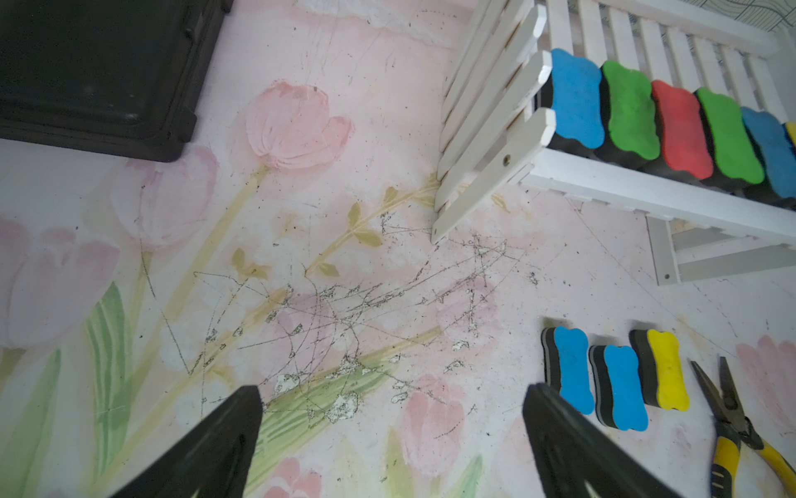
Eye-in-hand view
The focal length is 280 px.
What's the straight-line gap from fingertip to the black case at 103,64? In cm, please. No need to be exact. 31 centimetres
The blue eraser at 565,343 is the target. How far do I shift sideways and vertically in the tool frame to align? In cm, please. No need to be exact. right: 17 centimetres and down: 12 centimetres
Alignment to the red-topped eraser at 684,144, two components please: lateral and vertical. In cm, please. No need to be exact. right: 19 centimetres and up: 6 centimetres
